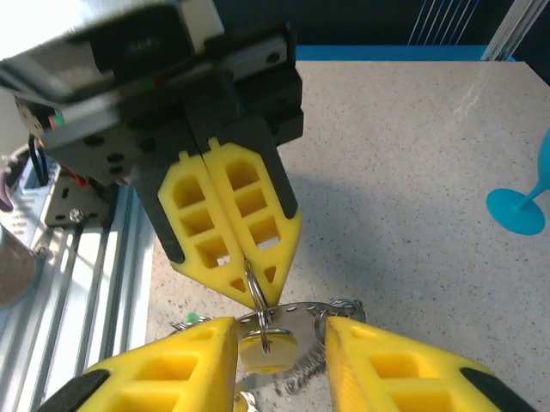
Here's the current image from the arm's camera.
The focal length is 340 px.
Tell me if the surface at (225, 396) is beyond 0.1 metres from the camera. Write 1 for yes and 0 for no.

0

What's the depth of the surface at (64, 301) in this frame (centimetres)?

32.9 centimetres.

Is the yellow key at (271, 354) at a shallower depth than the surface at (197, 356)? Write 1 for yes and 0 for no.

0

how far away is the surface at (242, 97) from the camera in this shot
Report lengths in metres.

0.142 metres.

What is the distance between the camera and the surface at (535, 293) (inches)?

14.6 inches.

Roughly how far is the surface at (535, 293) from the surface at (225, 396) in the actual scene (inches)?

16.7 inches.

